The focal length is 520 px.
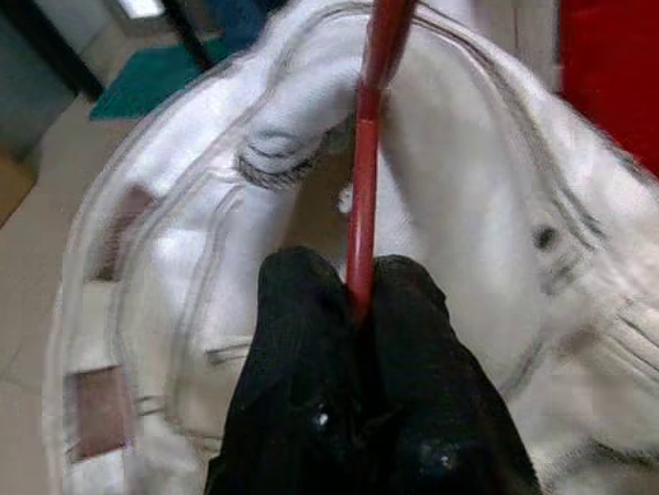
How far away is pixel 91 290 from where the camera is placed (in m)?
0.20

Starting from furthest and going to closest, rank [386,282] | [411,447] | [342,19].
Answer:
1. [342,19]
2. [386,282]
3. [411,447]

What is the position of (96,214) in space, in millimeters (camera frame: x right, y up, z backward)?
(-92, 13, -199)

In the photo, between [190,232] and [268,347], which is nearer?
[268,347]

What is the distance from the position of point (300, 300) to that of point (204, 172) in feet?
0.39

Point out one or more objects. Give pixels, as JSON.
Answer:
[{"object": "thin red wire hanger", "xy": [375, 118]}]

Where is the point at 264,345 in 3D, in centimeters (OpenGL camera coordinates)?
(-0.9, -1.3, -7.0)

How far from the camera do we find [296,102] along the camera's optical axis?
0.11m

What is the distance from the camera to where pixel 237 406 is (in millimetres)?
65

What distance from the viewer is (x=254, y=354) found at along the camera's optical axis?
7.0 cm

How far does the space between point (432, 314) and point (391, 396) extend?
17 mm

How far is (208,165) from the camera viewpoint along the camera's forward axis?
17.9cm

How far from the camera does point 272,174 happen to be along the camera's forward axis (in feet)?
0.44

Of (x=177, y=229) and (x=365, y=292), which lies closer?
(x=365, y=292)

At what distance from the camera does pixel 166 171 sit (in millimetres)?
190

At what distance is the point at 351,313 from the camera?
8.1cm

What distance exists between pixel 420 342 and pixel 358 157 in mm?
38
